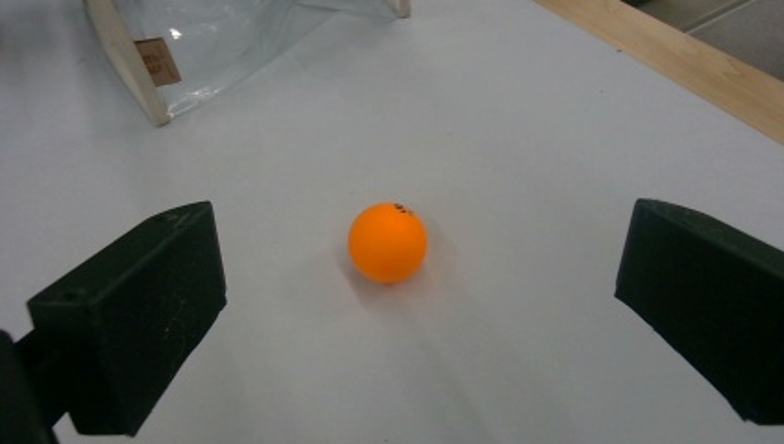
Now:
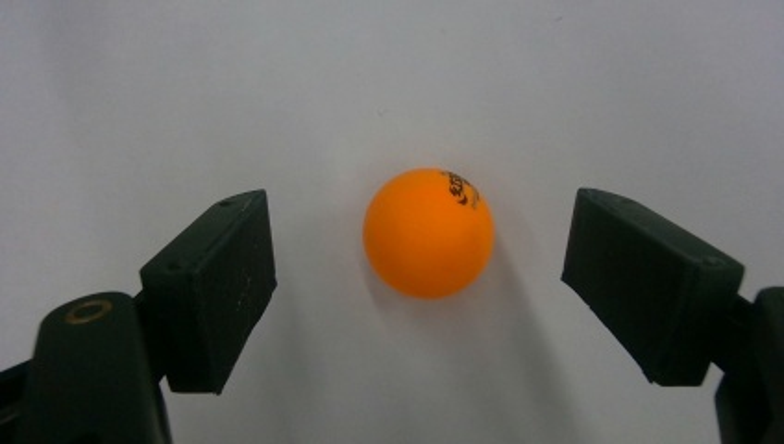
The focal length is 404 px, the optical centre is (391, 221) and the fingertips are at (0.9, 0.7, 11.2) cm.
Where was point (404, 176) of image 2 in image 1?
[371, 208]
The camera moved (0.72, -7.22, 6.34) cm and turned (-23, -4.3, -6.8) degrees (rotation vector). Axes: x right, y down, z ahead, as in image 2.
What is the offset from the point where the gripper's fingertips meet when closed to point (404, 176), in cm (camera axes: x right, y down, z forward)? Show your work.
Match in image 1: (371, 208)
Lens distortion: small
Corrected for the turn = (371, 208) rotated by (23, 4.3, 6.8) degrees = (413, 34)
Shift in y = 34 - 176 = -142 px
Pixels from centre = 34 - 221 = -187 px
Depth = (focal length * move down - pixels from centre * move ahead) / shift = (404 * (-7.22) - (-187) * 6.34) / (-142) = (-2916.88 - (-1185.58)) / (-142) = -1731.3 / (-142) = 12.2 cm
Right of the camera = (x - centre x) * depth / focal length = (404 - 391) * 12.2 / 404 = 0.4 cm
Down from the camera = (y - centre y) * depth / focal length = (176 - 221) * 12.2 / 404 = -1.4 cm
From the fingertips = (right, down, depth) - fingertips = (0.4, -1.4, 12.2) - (0.9, 0.7, 11.2) = (-0.5, -2.1, 1.0) cm
Would closing now pinch that exact spot? no
